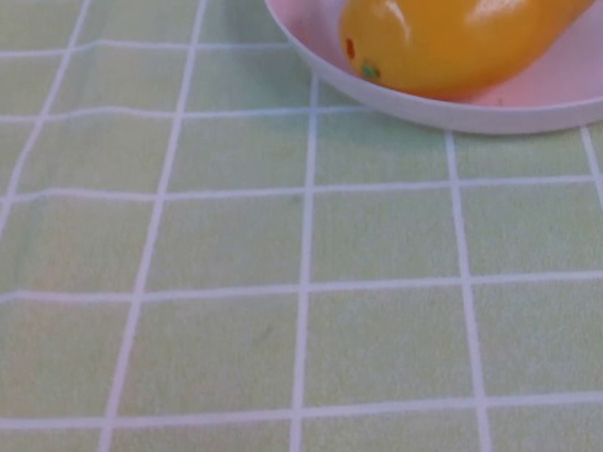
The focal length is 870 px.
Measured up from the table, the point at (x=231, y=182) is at 0.0 in.
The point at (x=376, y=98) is 0.6 in above the table.
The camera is 8.4 in above the table.
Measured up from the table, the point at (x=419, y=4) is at 1.9 in.
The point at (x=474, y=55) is 1.4 in above the table.
